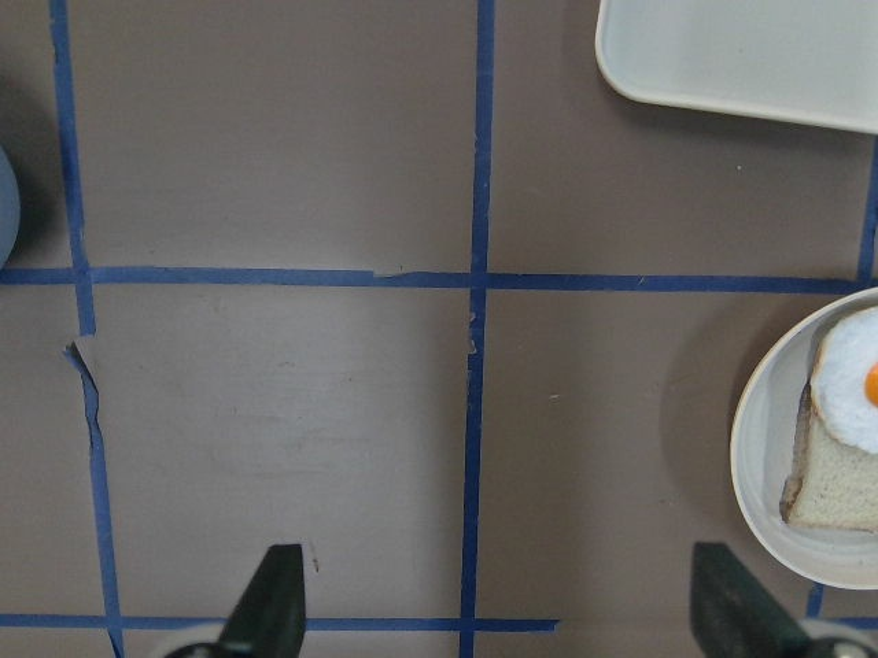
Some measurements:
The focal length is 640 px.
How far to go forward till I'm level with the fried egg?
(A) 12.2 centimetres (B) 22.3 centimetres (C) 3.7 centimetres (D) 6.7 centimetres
B

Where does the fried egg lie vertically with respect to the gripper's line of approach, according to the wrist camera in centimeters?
0.9 centimetres up

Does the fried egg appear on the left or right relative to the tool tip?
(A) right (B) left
A

